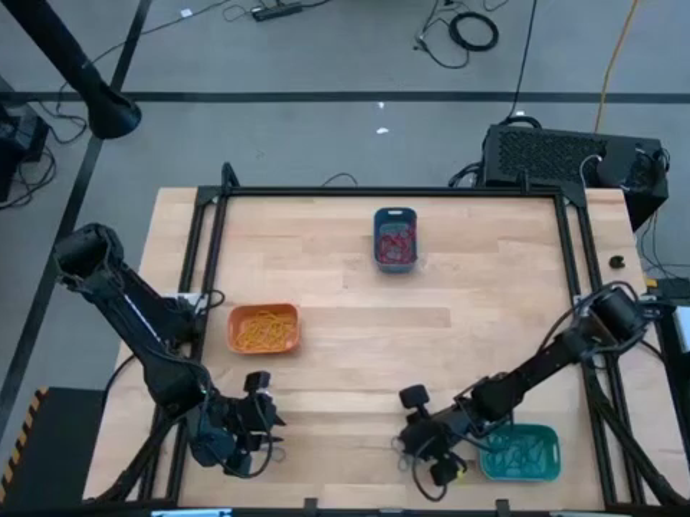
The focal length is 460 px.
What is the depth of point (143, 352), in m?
0.686
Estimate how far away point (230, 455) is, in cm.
78.4
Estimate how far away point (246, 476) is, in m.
0.764
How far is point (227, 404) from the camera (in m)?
0.776
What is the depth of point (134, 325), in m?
0.678
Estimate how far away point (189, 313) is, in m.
0.927
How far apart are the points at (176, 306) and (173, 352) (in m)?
0.212
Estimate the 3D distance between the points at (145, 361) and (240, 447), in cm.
23.2
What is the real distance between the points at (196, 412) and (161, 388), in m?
0.064
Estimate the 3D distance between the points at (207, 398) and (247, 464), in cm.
14.6
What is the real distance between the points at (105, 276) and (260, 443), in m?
0.379
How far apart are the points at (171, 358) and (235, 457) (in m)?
0.213
